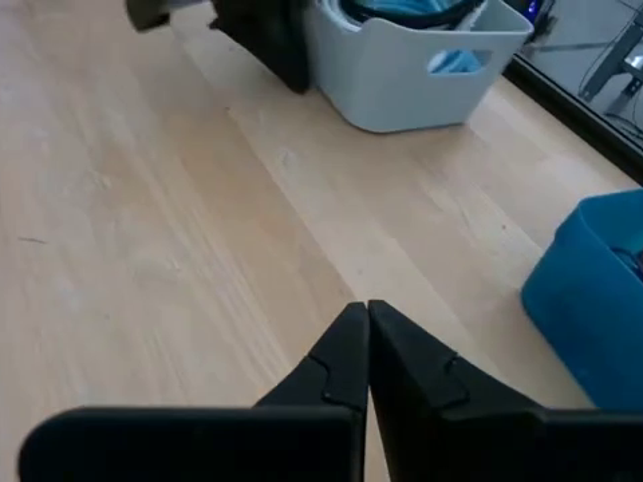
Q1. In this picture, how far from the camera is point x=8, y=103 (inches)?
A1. approx. 10.5 in

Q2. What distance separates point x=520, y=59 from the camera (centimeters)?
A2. approx. 43.2 cm

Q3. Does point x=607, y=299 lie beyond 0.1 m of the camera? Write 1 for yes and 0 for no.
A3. 1

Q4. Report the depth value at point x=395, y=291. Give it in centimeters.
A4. approx. 23.6 cm

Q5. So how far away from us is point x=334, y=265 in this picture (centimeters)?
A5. approx. 23.8 cm

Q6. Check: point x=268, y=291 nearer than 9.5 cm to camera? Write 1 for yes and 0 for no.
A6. 0

